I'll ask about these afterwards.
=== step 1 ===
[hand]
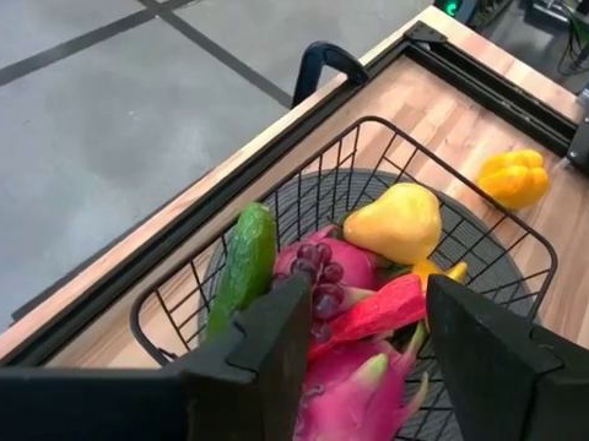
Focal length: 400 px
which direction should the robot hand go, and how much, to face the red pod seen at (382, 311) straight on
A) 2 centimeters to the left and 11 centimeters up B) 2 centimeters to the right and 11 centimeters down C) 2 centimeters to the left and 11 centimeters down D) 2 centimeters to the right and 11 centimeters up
B)

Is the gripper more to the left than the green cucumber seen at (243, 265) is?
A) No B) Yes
A)

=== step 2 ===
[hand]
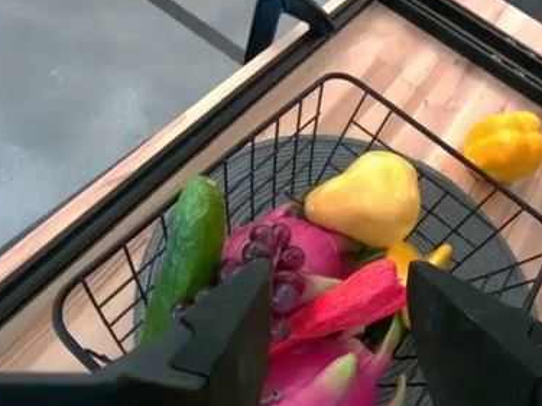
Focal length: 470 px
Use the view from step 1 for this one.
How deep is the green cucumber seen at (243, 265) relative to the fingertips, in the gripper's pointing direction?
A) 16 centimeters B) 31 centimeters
A)

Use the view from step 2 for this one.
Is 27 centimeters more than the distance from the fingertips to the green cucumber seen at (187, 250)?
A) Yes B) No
A)

